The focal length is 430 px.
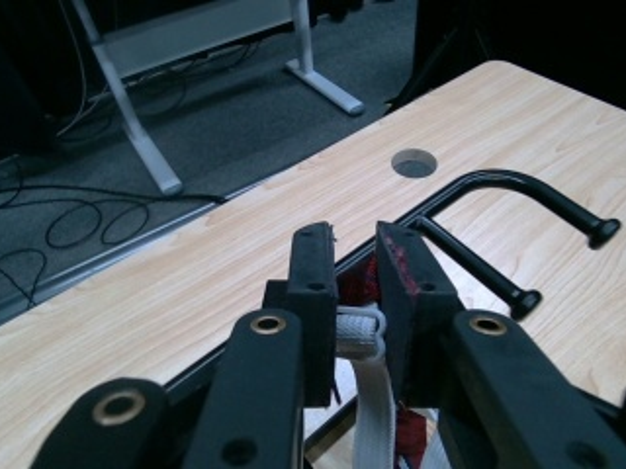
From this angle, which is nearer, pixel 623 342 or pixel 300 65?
pixel 623 342

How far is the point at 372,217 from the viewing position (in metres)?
0.417

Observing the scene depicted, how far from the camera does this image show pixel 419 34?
1.436 meters

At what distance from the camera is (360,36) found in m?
2.059

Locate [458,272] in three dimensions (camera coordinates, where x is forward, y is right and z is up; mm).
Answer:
(368, 126, -33)

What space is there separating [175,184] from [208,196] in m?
0.114

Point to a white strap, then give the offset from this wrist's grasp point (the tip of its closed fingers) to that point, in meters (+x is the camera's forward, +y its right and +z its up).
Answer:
[370,389], offset (-0.012, 0.005, -0.030)

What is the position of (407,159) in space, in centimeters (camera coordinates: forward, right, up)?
(46.9, 10.4, 8.3)

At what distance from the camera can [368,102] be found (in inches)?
66.55

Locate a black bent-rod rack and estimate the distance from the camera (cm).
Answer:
[501, 184], 17.3 cm

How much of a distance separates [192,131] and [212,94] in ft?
0.848

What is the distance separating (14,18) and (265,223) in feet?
5.120

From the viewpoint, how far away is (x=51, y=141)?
135.7cm

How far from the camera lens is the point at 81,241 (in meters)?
1.291

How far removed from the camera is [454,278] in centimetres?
36.5

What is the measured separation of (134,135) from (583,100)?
1.396 m

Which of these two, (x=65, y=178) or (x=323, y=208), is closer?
(x=323, y=208)

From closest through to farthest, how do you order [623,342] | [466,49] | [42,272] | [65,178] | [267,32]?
[623,342]
[42,272]
[466,49]
[65,178]
[267,32]

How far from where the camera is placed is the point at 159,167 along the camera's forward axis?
142.7 centimetres
